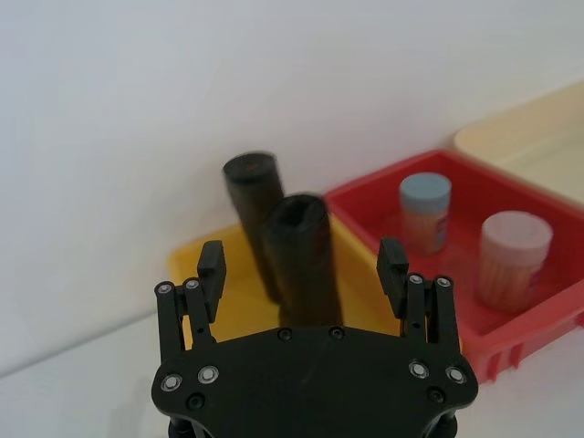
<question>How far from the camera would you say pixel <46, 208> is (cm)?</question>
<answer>29.7</answer>
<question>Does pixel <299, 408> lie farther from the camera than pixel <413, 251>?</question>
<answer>no</answer>
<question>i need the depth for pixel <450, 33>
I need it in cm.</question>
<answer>41.5</answer>
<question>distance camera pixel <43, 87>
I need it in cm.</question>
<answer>26.3</answer>
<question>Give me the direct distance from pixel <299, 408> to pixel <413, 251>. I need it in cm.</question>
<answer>34.8</answer>
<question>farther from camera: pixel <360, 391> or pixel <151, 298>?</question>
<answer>pixel <151, 298></answer>
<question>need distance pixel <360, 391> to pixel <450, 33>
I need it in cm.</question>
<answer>44.3</answer>
